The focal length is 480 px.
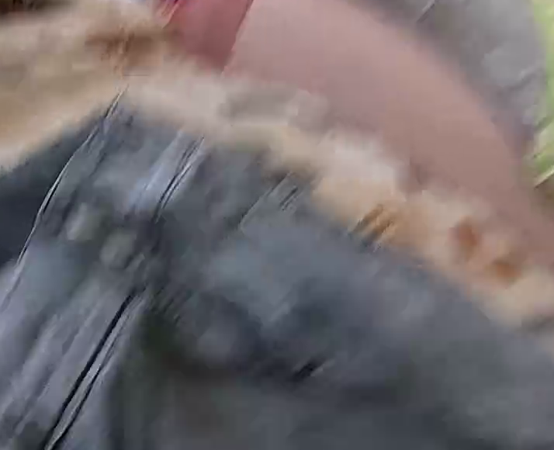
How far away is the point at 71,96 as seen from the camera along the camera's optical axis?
0.347 metres

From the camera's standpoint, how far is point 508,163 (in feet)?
2.167

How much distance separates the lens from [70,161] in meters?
0.263

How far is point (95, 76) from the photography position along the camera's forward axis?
1.286ft

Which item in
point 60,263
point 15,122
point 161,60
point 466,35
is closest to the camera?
point 60,263

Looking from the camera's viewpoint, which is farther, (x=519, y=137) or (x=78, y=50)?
(x=519, y=137)

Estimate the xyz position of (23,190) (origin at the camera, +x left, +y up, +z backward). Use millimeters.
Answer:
(131, 24, -228)

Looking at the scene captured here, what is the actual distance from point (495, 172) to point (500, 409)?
0.468m

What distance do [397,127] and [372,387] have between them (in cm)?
48.2

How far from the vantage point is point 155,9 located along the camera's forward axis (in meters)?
0.573

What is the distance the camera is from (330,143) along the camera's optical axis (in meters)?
0.526

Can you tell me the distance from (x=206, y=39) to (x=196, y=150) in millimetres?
315

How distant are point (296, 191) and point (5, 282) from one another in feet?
0.824

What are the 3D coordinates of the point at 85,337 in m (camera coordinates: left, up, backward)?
(0.069, -0.039, -0.160)

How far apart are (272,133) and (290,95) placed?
15.4 cm

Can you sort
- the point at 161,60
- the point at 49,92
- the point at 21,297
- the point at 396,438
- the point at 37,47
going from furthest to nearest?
the point at 161,60 → the point at 37,47 → the point at 49,92 → the point at 396,438 → the point at 21,297

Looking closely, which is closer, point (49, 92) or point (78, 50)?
point (49, 92)

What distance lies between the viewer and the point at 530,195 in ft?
2.225

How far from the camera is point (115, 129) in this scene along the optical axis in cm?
31.6

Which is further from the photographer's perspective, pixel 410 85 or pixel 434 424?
pixel 410 85

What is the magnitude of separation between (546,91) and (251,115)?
1.451 feet

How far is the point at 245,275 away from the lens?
9.25 inches

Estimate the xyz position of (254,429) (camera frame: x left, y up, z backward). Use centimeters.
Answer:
(0.8, -8.6, -18.9)
